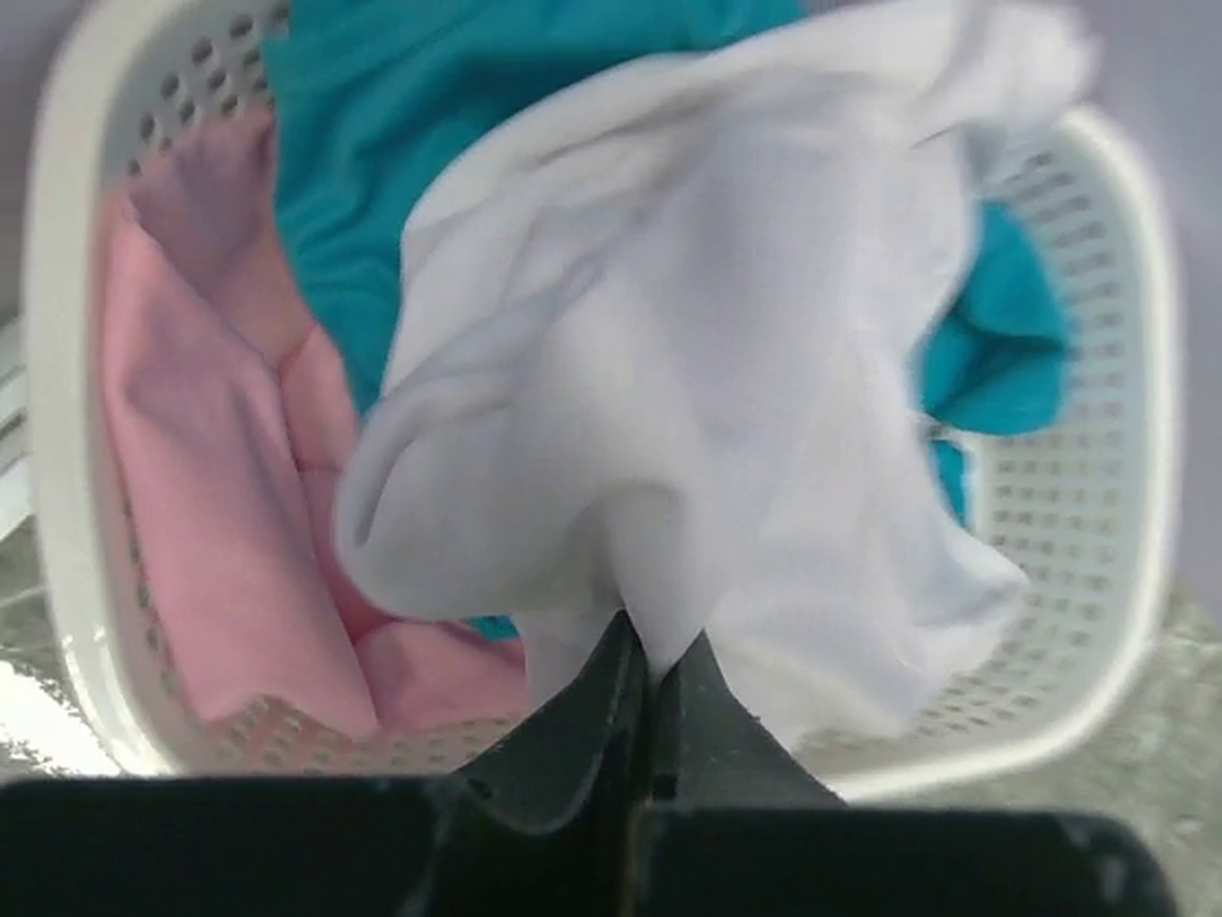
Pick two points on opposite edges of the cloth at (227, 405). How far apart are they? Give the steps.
Physical size ≈ 15.3 cm
Endpoints: (125, 188), (379, 729)
Size in the image = √((379 − 125)² + (729 − 188)²) = 598 px
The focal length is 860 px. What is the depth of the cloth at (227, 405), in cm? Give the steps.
Depth = focal length × physical size / size in the image = 860 × 15.3 / 598 = 22.0 cm
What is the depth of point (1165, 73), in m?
0.279
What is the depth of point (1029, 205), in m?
0.315
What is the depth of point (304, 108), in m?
0.226
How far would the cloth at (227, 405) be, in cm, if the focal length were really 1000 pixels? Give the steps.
Depth = focal length × physical size / size in the image = 1000 × 15.3 / 598 = 25.6 cm
